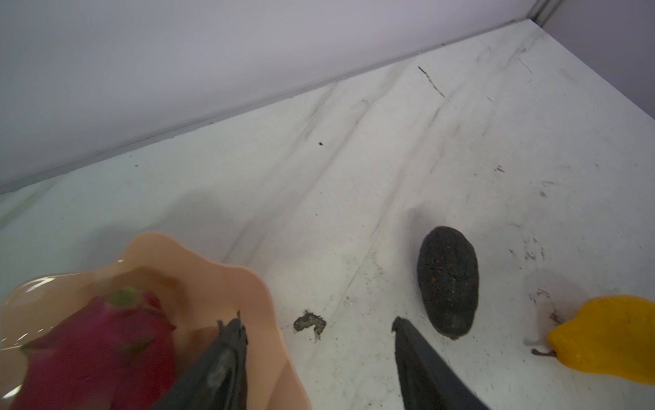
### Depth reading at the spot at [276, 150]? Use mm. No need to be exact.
320 millimeters

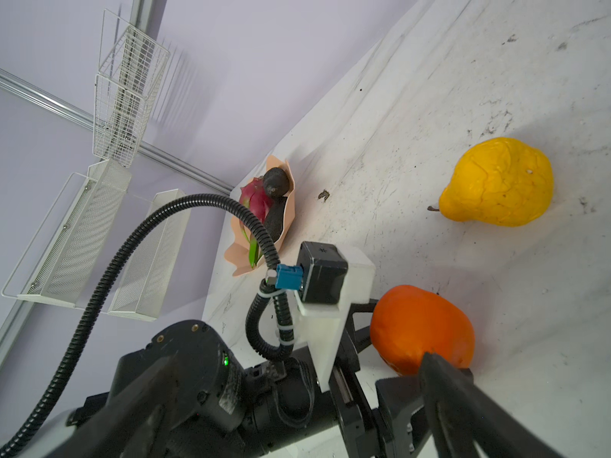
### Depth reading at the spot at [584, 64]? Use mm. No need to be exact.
228 millimeters

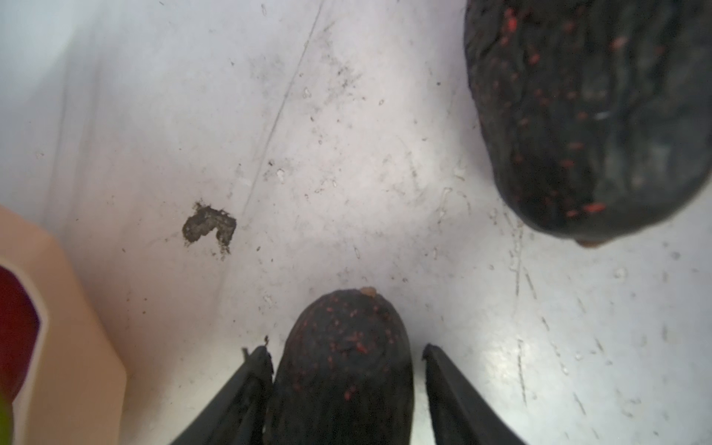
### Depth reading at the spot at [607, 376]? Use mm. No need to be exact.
83 millimeters

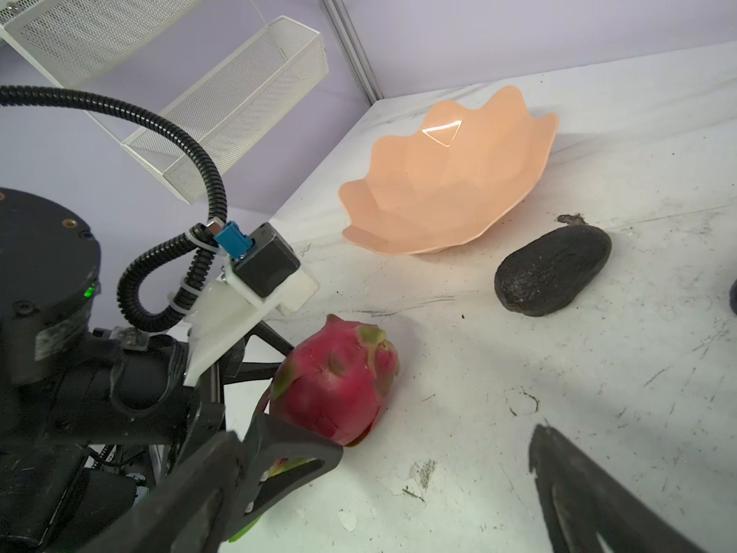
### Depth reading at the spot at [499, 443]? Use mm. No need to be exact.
218 millimeters

